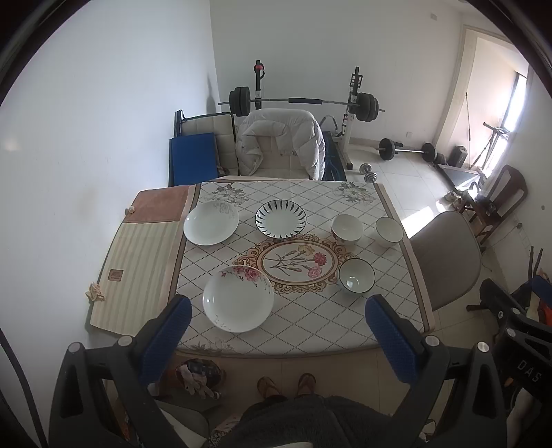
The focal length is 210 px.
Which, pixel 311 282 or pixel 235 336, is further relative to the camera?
pixel 311 282

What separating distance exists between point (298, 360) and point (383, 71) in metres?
2.80

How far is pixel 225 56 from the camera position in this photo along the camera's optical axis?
165.2 cm

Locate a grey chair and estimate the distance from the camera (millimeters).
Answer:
[447, 255], 675 millimeters

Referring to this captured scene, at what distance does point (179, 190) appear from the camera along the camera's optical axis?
892 millimetres

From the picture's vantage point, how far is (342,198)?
853mm

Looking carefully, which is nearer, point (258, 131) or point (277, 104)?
point (258, 131)

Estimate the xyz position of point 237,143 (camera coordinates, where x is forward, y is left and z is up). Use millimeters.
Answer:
(1329, 273, 619)

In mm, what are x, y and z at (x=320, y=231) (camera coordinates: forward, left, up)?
(751, -152, 11)

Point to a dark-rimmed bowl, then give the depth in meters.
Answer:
[356, 275], 0.632 meters

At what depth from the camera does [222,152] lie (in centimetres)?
139.1

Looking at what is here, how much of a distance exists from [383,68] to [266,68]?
4.439ft

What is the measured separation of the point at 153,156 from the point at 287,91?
1.75 m

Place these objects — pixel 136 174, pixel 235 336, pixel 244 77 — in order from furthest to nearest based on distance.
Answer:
pixel 244 77 > pixel 136 174 > pixel 235 336

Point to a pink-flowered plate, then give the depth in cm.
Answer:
(238,298), 60.3 cm

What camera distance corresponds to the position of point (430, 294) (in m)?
0.73

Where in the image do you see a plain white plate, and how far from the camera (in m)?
[210, 223], 0.780 m

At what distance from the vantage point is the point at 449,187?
6.890 feet

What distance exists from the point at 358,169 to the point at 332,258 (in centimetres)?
185.9

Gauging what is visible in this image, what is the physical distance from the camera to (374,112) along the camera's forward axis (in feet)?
5.62

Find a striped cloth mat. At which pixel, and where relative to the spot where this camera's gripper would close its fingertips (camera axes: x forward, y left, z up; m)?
[137,268], offset (0.524, 0.522, -0.092)

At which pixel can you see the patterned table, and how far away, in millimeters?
[311, 327], 548 millimeters

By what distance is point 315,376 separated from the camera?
102.2 cm
